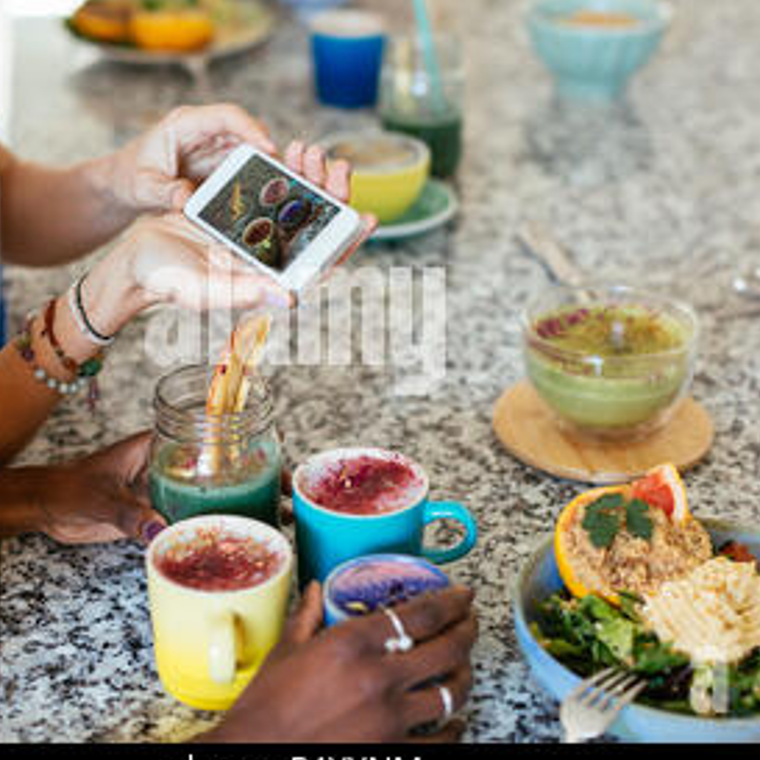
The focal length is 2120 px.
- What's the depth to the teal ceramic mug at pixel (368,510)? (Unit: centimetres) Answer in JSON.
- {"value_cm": 131.7}
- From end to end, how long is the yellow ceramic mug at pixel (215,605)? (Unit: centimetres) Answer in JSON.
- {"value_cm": 11.5}
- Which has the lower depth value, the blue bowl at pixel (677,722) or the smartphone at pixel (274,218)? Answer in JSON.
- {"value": "blue bowl"}
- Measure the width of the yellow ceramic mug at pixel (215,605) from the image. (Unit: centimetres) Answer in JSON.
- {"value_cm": 8.2}
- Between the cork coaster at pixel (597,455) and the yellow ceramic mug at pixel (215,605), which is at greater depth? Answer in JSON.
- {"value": "cork coaster"}
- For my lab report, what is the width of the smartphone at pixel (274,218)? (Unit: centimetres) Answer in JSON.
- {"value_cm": 6.9}
